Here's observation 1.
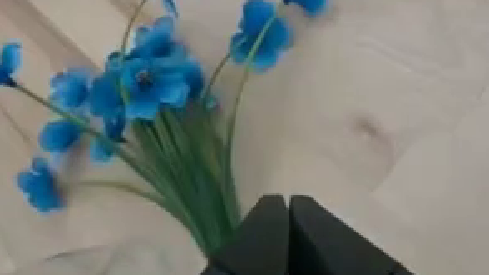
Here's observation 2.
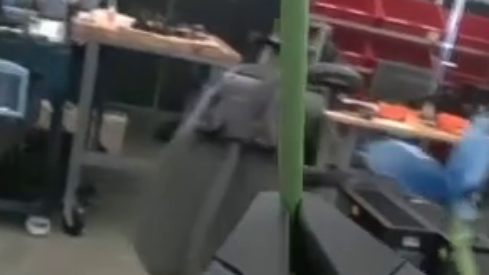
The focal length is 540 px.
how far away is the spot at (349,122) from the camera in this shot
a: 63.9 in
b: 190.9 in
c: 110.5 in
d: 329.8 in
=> c: 110.5 in
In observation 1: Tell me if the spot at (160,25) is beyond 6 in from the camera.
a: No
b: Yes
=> b: Yes
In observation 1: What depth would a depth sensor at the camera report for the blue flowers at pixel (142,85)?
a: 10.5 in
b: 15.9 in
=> a: 10.5 in
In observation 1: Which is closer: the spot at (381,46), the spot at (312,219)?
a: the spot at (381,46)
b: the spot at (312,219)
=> b: the spot at (312,219)
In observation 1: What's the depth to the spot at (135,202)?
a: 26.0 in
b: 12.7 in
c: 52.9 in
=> b: 12.7 in
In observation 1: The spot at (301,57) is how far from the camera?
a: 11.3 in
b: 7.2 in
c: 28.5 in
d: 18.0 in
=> a: 11.3 in
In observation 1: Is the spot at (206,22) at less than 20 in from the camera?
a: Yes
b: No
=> a: Yes
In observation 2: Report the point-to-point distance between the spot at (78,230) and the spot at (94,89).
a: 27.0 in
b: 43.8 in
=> a: 27.0 in
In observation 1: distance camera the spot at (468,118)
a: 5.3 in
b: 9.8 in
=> b: 9.8 in
